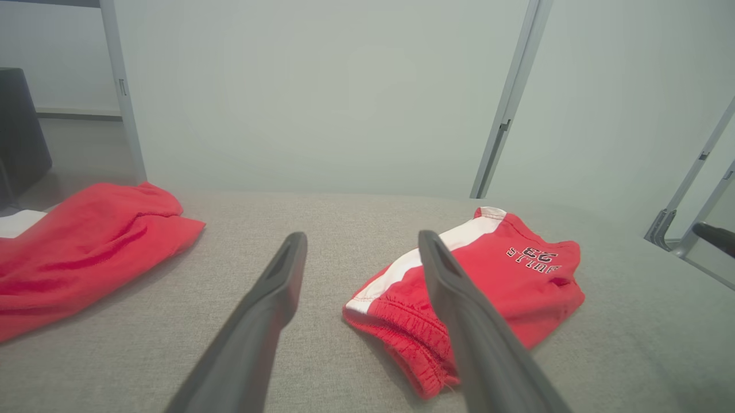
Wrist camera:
Now find how far point [287, 174] is from point [579, 273].
(1) 67.5 cm
(2) 32.9 cm
(1)
Estimate depth: point [516, 347].
(1) 12.8 cm
(2) 6.1 cm
(3) 1.3 cm
(4) 2.9 cm
(2)
Measure point [307, 112] to point [516, 347], straight line.
(1) 20.2 cm
(2) 73.7 cm
(3) 38.6 cm
(2)
Please compare point [651, 135] and point [136, 47] and say which is nearer to the camera.
(1) point [651, 135]
(2) point [136, 47]
(2)
